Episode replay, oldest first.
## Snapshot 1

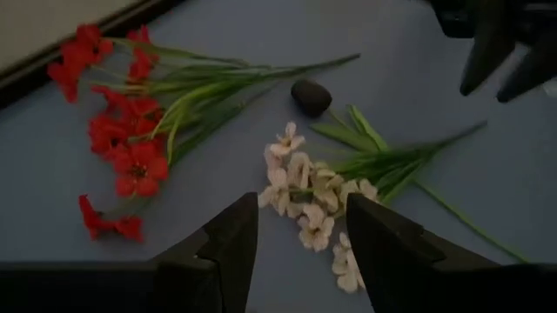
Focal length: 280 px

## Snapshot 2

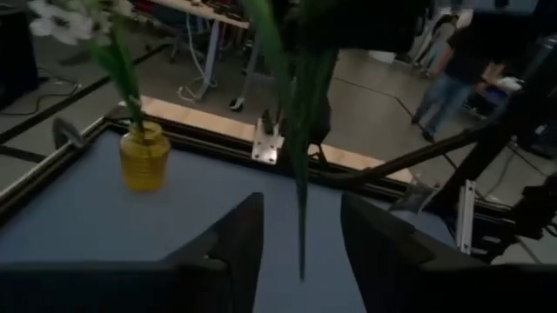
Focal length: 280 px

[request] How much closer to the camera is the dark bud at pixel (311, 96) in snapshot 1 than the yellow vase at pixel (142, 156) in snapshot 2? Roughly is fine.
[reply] 10 centimetres
